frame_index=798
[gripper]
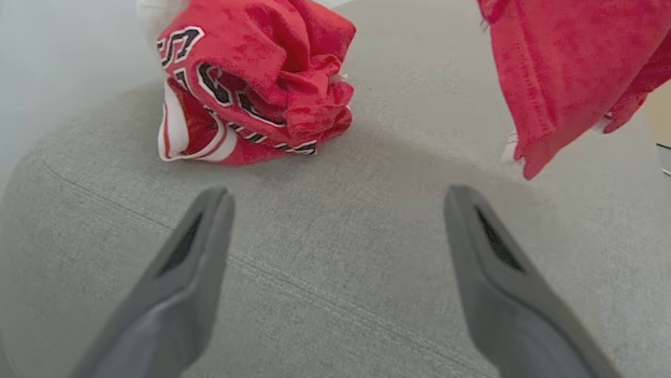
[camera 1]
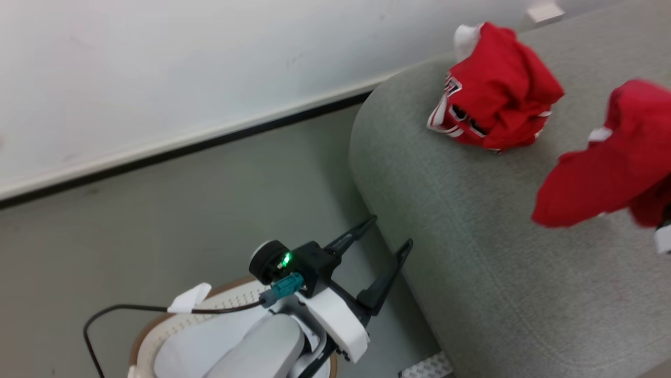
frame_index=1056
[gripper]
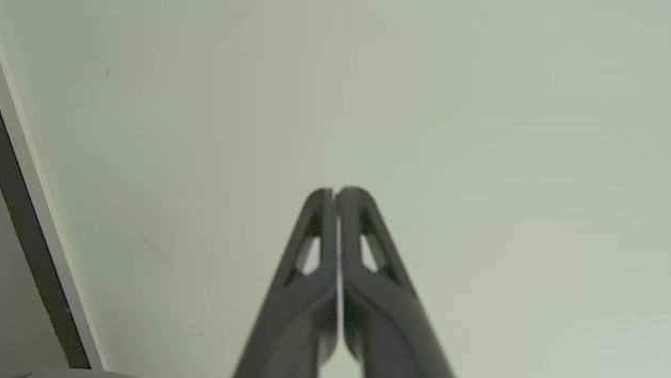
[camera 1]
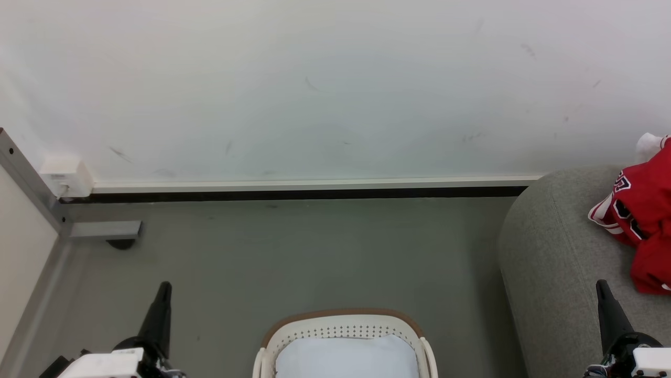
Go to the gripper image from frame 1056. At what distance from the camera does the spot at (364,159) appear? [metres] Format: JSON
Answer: {"estimate_m": 0.705}
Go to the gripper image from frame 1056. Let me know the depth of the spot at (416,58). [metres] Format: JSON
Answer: {"estimate_m": 0.627}
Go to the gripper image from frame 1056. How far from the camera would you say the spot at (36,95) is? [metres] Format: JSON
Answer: {"estimate_m": 0.665}
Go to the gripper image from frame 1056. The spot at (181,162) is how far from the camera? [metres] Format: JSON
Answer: {"estimate_m": 0.716}
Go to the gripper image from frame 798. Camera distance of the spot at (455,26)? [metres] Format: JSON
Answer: {"estimate_m": 0.719}
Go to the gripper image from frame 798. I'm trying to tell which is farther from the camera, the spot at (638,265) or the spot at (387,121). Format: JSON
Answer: {"estimate": "spot at (387,121)"}
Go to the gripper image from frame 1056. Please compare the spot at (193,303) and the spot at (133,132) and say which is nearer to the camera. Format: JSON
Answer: {"estimate": "spot at (133,132)"}
